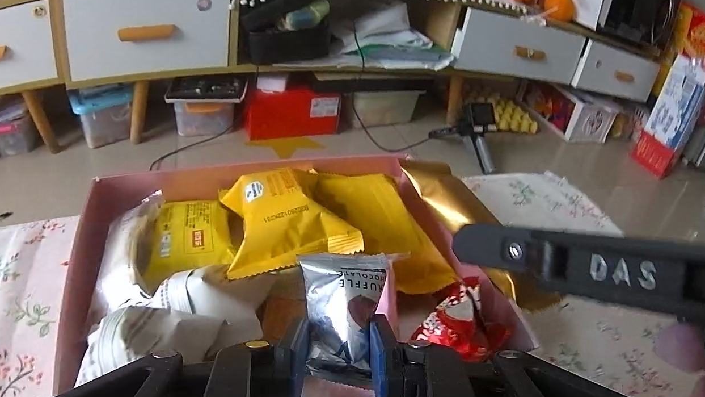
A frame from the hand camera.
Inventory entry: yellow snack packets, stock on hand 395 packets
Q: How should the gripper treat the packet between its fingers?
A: Hold it gently but firmly so that the thin wrapper doesn't get crushed or torn.
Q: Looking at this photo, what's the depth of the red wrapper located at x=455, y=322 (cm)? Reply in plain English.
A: The distance from the camera to the red wrapper located at x=455, y=322 comes out to 19.8 cm.
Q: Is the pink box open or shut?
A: Open
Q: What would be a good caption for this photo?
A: A robot gripper holds a small silver packet over a pink box of wrapped items.
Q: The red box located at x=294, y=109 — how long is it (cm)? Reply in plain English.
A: A ruler laid along the red box located at x=294, y=109 would read about 23.5 cm.
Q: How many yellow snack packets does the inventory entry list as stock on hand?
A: The entry lists 395 packets on hand.
